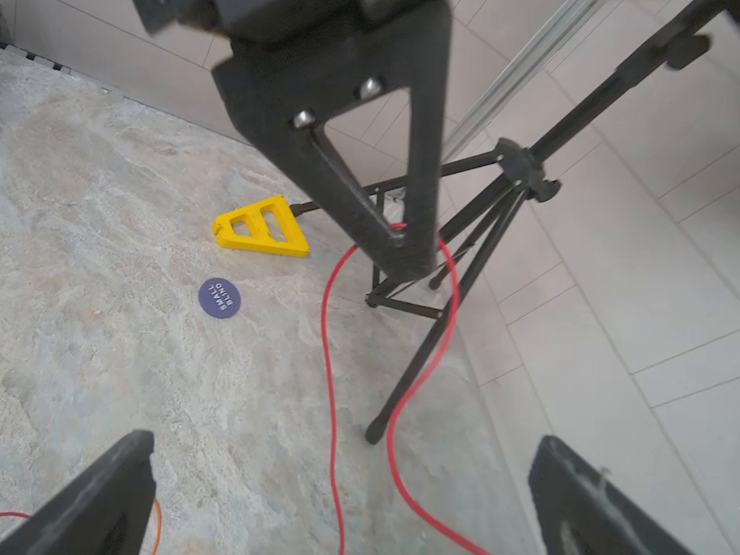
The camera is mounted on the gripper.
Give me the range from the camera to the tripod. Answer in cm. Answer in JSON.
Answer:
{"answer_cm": 29.7}
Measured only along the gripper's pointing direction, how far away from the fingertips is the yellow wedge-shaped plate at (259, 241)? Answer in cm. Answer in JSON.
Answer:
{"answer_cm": 40.2}
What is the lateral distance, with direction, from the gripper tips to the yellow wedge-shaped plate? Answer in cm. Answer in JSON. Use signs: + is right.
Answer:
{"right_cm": -10.9}
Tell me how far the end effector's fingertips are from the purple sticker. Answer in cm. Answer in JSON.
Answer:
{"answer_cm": 38.9}
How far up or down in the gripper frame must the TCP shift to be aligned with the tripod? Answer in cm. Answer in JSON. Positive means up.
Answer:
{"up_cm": 7.2}
